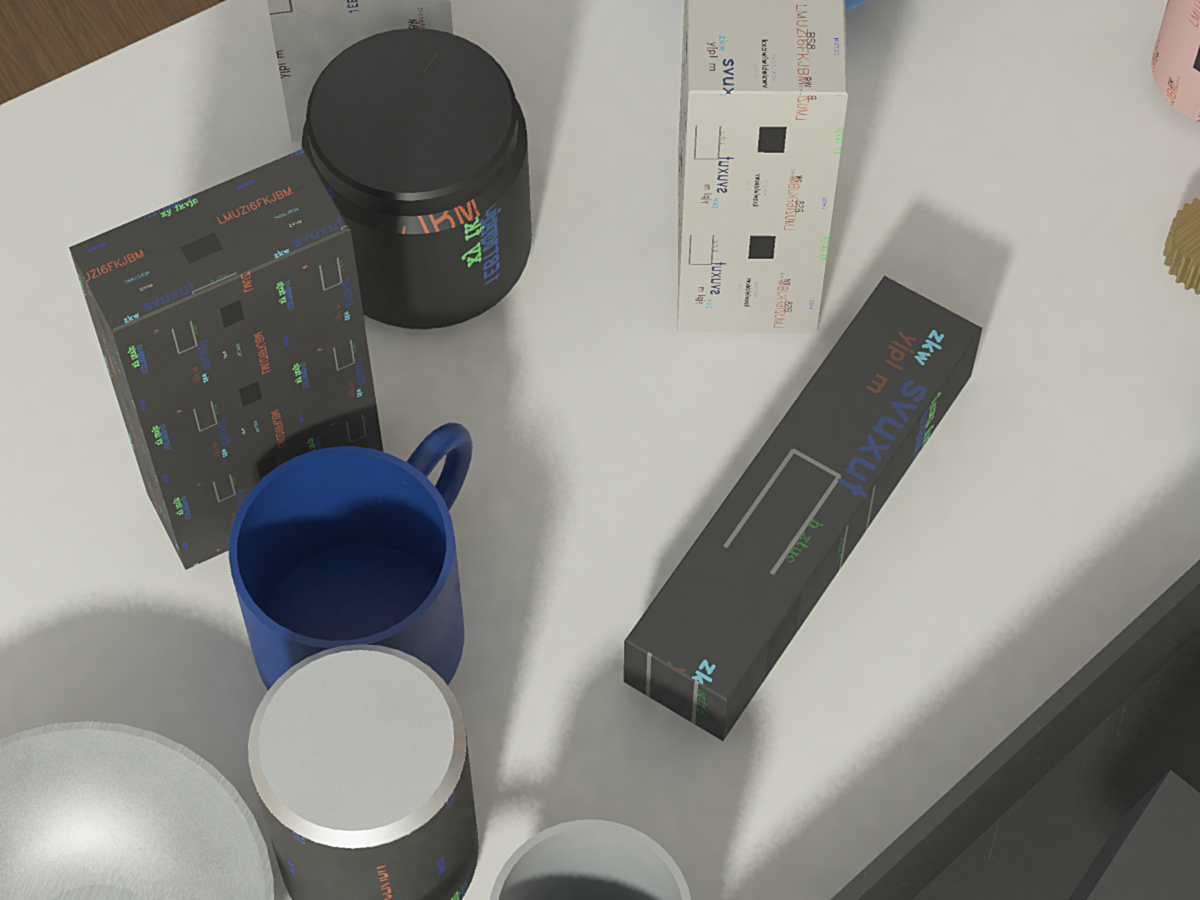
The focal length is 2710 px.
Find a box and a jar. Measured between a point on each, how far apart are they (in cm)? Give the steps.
Box: pixel (758, 161), depth ≈ 101.1 cm
Jar: pixel (424, 174), depth ≈ 104.0 cm
Offset across the image ≈ 12.7 cm
Depth offset = 104.0 − 101.1 = 2.9 cm
Distance = √(offset across the image² + depth offset²) = √(12.7² + 2.9²) = 13.0 cm
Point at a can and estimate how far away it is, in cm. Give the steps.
Position in the image: (365, 778)
Edge pixels: (255, 789), (469, 764)
Size in pixels = √((469 − 255)² + (789 − 764)²) = 215 px
Actual size ≈ 7.2 cm
Depth = focal length × actual size / size in pixels = 2710 × 7.2 / 215 = 90.8 cm
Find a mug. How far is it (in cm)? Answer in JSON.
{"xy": [353, 555], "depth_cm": 106.6}
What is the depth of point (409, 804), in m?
0.90
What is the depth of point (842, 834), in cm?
101.4
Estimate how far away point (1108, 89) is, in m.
1.18
